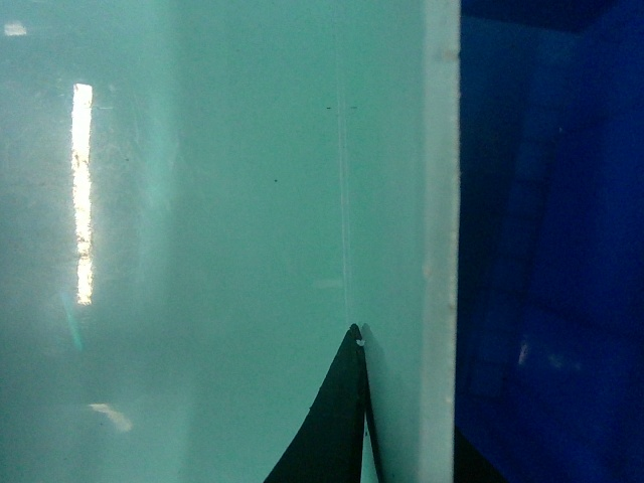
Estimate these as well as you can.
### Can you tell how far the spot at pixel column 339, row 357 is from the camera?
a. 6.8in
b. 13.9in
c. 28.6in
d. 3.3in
d

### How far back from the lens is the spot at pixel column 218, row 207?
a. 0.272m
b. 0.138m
b

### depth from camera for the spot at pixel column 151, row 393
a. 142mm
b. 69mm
a

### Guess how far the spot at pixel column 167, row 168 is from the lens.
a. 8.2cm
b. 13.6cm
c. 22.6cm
b

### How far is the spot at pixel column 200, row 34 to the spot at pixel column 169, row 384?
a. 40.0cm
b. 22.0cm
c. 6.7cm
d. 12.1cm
d

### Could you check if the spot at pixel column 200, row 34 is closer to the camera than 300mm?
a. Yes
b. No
a

